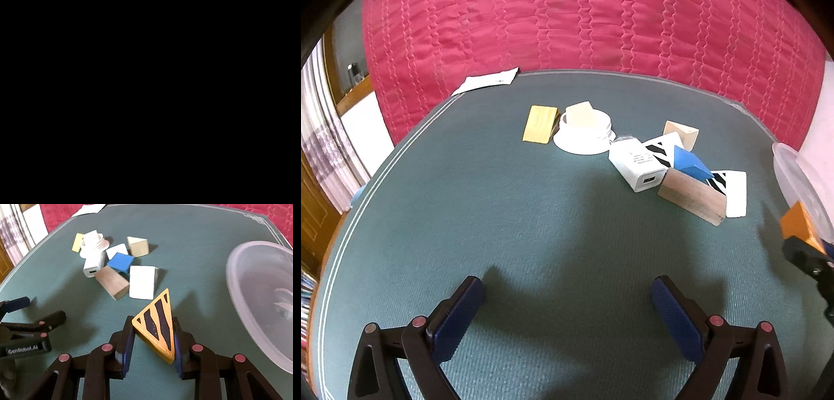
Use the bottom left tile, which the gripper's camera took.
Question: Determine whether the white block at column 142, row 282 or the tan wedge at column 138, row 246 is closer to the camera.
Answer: The white block

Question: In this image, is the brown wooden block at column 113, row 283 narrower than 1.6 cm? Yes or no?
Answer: No

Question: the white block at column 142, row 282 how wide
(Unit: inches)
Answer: 1.4 in

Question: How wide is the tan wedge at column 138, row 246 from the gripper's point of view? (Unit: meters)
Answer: 0.034 m

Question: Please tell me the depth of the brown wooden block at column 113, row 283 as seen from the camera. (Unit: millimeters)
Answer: 190 mm

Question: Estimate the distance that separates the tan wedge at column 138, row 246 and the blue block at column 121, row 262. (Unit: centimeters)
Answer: 4.5 cm

